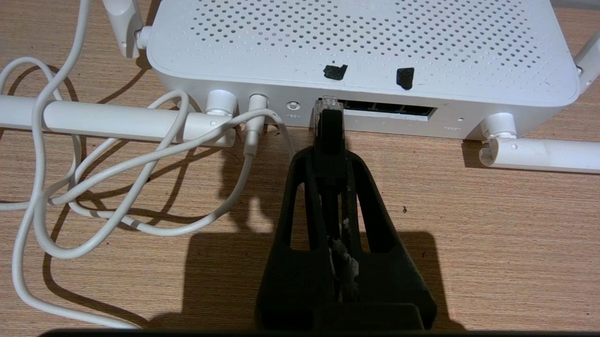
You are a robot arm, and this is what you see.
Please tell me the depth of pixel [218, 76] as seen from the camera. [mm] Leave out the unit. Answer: 130
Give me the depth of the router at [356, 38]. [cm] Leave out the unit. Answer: 13.8
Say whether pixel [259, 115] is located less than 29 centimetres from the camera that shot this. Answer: Yes
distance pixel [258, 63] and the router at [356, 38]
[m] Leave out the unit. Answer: 0.046
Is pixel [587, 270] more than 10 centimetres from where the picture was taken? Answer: Yes
